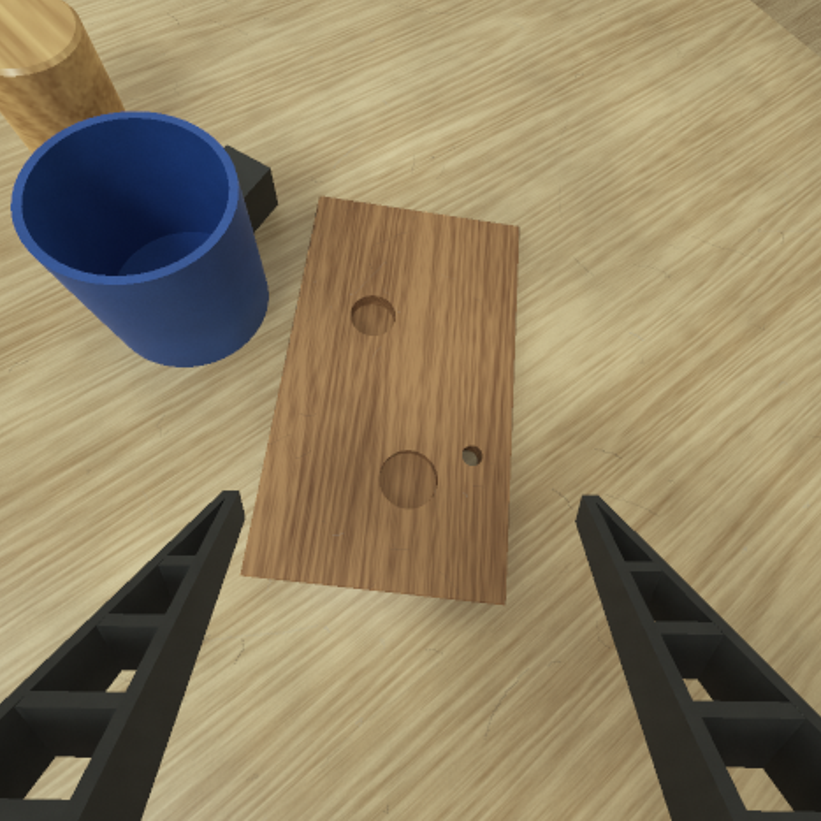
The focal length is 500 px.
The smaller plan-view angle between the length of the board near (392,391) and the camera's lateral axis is 84 deg.
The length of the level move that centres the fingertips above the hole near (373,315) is 8.2 cm.
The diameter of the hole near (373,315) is 1.8 cm.
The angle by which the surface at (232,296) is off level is 89 deg.
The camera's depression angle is 71 deg.
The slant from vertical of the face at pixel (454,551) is 90 deg.
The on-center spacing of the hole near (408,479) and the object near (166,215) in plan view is 11.3 cm.
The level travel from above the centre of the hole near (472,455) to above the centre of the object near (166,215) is 12.7 cm.
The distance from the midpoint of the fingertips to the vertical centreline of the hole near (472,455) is 3.9 cm.
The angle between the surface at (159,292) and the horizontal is 90 deg.
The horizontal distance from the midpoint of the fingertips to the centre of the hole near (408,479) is 1.8 cm.
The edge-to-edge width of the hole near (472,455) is 0.8 cm.
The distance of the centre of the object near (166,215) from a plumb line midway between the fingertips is 12.1 cm.
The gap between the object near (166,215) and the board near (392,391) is 1.3 cm.
